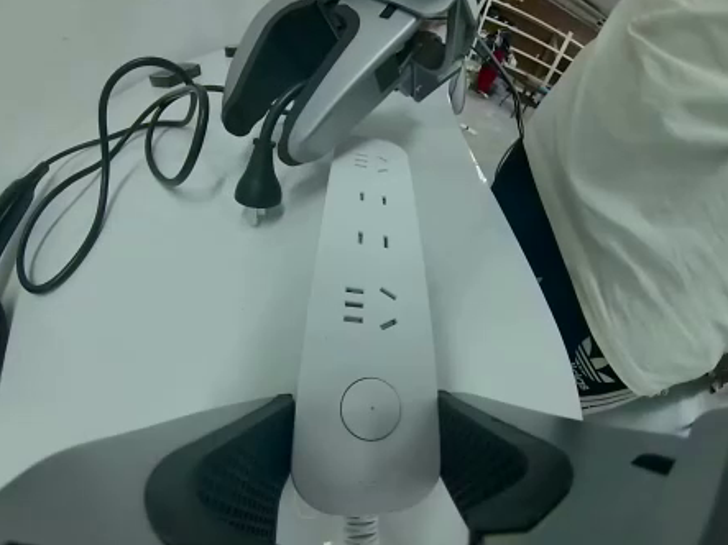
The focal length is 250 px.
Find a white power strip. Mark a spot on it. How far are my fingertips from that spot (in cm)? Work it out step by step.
Where the fingertips would meet: at (380, 385), depth ≈ 11.0 cm
White power strip: at (365, 417), depth ≈ 7.9 cm
Forward = object depth - fingertip depth = 7.9 - 11.0 = -3.1 cm
Right of the fingertips ≈ -0.7 cm
Down from the fingertips ≈ -0.2 cm
Total distance = √(forward² + right² + down²) = √((-3.1)² + (-0.7)² + (-0.2)²) = 3.2 cm
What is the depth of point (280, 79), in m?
0.14
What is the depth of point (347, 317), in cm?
9.7
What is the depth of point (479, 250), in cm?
17.1
